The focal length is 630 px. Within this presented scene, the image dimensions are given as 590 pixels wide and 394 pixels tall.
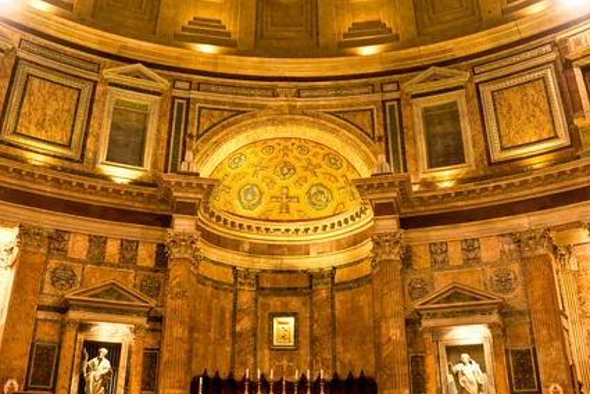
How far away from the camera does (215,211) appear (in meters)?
25.0

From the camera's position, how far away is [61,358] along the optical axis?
2007 cm

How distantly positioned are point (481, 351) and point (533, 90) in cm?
966

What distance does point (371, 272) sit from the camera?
77.9 feet

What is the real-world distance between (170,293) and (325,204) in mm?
8226

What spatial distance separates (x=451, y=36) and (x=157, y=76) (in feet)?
39.8

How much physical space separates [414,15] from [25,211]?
56.3ft

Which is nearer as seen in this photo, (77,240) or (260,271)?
(77,240)

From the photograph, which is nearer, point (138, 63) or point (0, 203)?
point (0, 203)

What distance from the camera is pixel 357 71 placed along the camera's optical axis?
25.9m

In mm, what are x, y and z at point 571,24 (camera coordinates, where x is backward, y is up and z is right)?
(-23180, 6368, 10168)

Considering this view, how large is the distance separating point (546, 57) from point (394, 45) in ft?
20.1

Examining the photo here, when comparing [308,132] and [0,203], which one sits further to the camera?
[308,132]

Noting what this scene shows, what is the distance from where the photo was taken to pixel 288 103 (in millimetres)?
25718

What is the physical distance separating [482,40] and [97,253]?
16.5 meters

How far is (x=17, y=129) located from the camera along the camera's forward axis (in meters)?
22.0

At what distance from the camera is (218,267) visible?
81.7 ft

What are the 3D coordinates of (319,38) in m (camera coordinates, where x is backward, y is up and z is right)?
(-27.11, 6.89, 1.08)

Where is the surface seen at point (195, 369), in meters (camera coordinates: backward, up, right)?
(-22.84, -6.16, -3.58)

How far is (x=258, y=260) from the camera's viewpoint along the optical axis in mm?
25929

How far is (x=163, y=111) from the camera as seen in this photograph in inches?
969
